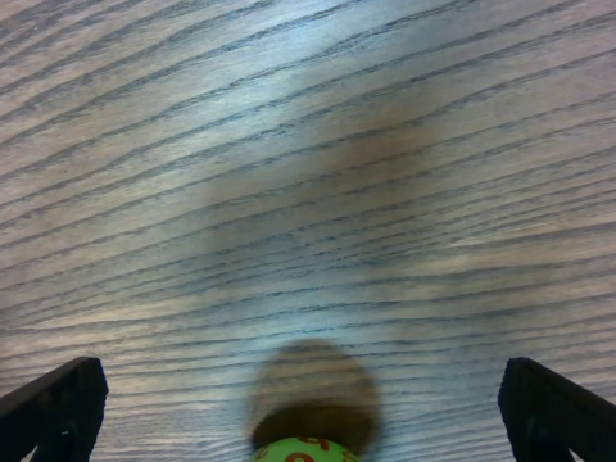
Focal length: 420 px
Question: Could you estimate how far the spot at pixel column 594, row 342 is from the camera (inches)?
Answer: 6.3

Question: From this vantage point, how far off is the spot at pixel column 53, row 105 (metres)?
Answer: 0.144

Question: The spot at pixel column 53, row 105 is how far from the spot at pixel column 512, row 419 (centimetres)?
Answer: 16.8

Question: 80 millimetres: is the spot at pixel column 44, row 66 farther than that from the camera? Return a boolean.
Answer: True

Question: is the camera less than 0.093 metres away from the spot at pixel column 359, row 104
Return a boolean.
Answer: False

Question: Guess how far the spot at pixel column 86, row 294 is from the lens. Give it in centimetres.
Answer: 16.8

